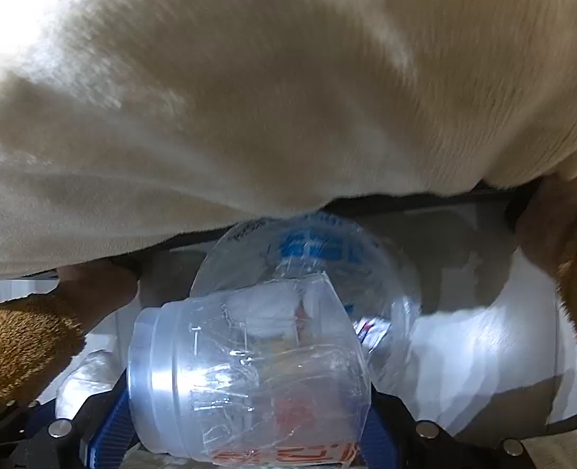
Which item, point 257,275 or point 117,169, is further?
point 257,275

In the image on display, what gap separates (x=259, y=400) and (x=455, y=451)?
0.057 metres

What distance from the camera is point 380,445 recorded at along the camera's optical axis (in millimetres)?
72

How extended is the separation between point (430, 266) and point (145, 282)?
0.483 m

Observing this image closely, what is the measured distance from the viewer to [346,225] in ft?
1.017

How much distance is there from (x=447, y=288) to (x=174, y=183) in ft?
1.357

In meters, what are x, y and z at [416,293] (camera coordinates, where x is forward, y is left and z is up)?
(0.309, -0.132, -0.055)

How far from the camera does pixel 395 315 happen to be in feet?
0.976

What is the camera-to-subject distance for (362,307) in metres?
0.426

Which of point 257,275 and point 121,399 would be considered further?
point 257,275

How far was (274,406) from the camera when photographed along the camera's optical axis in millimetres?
81

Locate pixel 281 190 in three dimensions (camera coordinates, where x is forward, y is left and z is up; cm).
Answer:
(11.9, 0.2, 1.6)

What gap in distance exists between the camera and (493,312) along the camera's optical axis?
38.6cm

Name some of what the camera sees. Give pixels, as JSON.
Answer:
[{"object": "clear plastic cup", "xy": [246, 382]}]

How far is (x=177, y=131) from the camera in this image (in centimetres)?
7.2

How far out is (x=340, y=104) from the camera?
7.0 centimetres

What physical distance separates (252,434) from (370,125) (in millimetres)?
92
